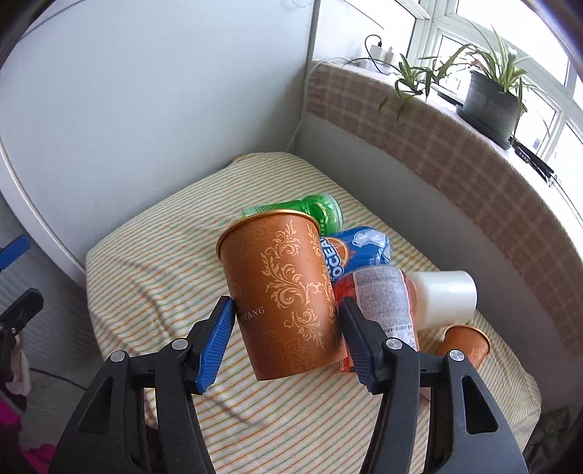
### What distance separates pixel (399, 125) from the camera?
Roughly 12.8 in from the viewpoint.

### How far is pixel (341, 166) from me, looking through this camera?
Around 18.9 in.

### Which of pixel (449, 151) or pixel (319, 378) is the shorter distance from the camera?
Should be pixel (319, 378).

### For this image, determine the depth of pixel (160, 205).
It's about 12.9 in away.

